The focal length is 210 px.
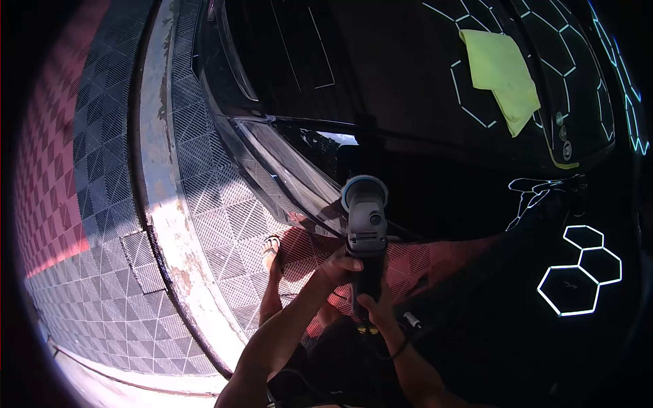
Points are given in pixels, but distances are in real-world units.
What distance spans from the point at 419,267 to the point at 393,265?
0.246 m

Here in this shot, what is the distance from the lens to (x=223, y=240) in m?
0.999

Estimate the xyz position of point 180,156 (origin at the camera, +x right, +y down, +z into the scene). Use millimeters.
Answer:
(-835, -250, 869)

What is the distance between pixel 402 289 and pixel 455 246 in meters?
0.607

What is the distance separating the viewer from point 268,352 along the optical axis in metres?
0.286

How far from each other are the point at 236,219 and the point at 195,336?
1.022 meters

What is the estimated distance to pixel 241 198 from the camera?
999 mm

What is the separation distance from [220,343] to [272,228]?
3.174 ft

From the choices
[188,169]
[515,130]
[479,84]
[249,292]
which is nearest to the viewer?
[479,84]

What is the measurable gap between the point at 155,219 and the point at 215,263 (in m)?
0.468

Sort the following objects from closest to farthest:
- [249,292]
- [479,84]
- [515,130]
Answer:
[479,84], [515,130], [249,292]

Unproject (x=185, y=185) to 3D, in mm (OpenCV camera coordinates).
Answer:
(-800, -90, 899)

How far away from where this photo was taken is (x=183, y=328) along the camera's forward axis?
953 millimetres

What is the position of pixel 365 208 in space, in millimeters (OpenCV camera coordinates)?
(43, 9, 313)

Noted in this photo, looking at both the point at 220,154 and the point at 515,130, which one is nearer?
the point at 515,130

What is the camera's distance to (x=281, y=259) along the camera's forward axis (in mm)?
1066

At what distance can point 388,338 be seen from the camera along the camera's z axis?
366 mm

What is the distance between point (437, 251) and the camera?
141.8 centimetres

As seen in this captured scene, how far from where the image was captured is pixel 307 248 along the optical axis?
112.3 cm

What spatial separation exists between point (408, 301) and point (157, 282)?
1.737 m

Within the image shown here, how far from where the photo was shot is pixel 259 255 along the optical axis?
3.401 feet

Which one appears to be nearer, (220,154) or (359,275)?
(359,275)

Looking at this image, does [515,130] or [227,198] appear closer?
[515,130]
